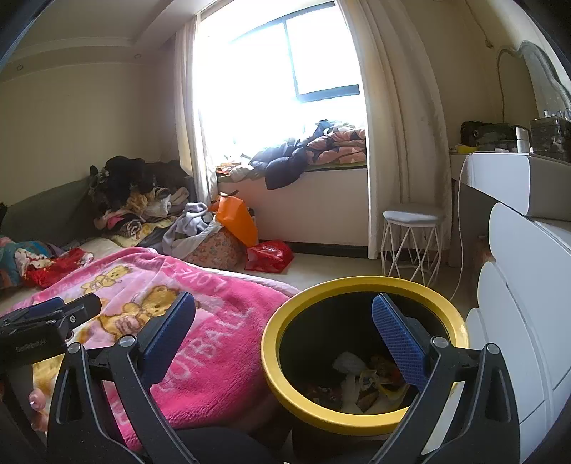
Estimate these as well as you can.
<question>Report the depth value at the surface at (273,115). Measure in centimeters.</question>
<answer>The camera is 218.0 cm from the surface at (273,115).</answer>
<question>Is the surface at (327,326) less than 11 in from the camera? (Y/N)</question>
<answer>N</answer>
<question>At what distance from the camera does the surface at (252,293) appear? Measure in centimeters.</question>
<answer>Its depth is about 38.9 cm.</answer>
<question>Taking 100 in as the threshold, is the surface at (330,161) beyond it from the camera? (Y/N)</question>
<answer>N</answer>
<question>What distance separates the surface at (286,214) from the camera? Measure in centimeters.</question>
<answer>Maybe 170.1 cm.</answer>
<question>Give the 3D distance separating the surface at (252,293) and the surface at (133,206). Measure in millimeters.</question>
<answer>Somewhere around 1615 mm.</answer>
